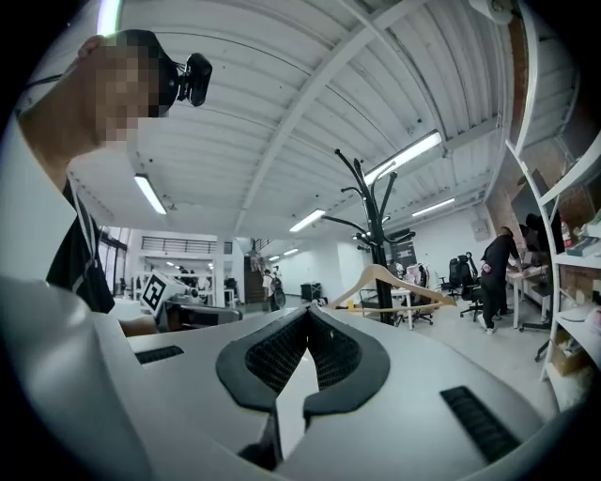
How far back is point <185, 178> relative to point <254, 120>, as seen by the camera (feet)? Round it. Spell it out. Two feet
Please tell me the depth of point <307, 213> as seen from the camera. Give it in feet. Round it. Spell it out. Twelve feet
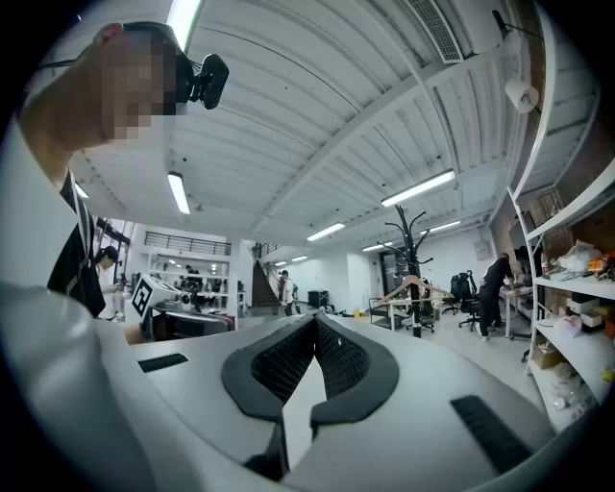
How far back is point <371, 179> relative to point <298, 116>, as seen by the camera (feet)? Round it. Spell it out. Three feet
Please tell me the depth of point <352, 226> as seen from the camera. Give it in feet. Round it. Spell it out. Twelve feet
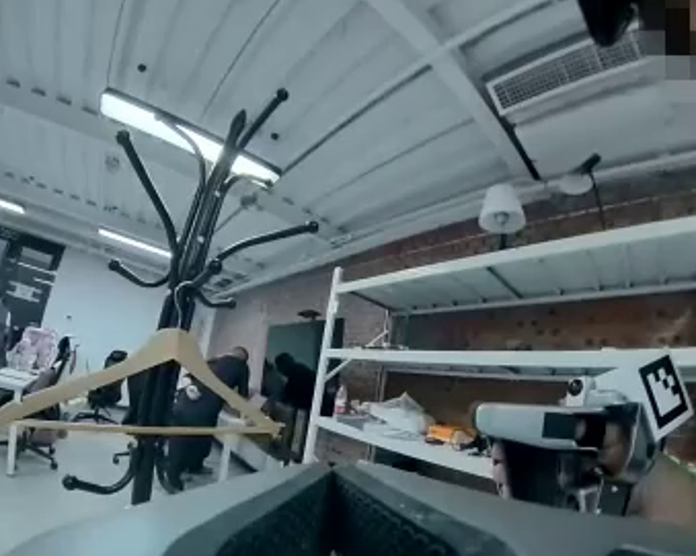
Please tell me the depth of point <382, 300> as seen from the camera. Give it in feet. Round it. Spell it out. Seven feet
